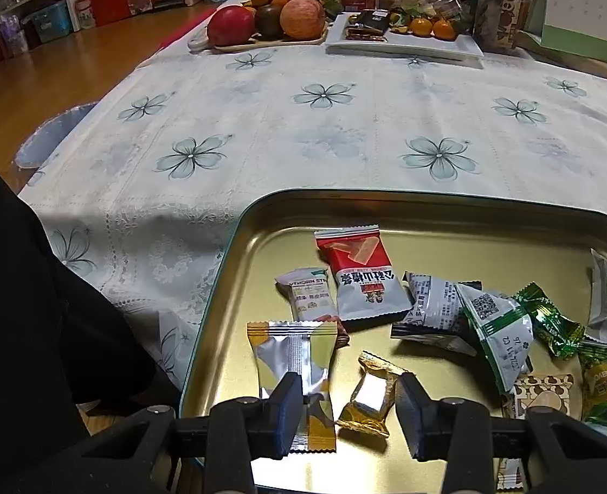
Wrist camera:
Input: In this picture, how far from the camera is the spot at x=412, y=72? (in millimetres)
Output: 529
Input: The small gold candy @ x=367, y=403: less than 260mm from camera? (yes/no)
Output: yes
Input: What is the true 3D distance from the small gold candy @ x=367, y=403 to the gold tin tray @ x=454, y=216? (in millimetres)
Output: 163
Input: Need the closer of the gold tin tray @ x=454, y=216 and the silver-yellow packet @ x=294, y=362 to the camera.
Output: silver-yellow packet
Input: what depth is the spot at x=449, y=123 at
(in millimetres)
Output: 425
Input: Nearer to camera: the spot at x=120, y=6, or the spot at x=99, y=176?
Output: spot at x=99, y=176
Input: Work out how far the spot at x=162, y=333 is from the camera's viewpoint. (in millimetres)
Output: 313
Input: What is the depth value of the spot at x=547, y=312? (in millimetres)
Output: 224
